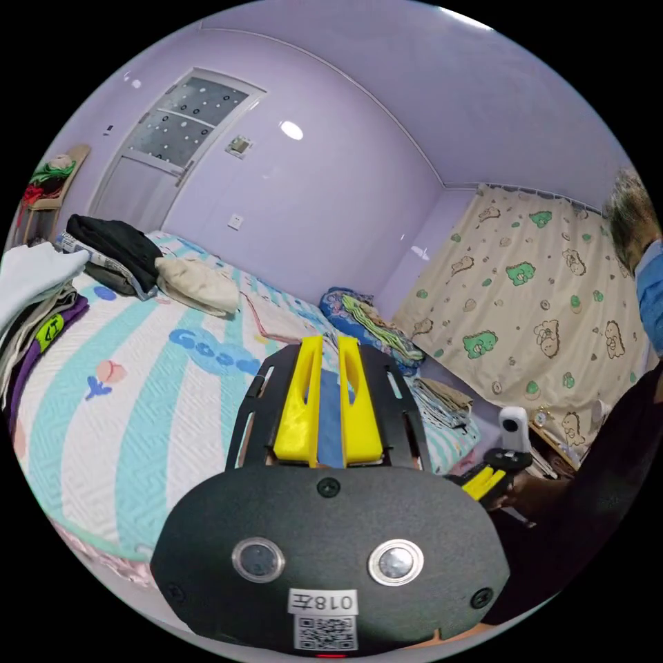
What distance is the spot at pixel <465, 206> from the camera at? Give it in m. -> 1.94
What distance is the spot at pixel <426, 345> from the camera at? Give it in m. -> 1.83
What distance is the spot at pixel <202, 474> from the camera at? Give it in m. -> 0.21
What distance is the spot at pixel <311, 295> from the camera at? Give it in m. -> 2.31
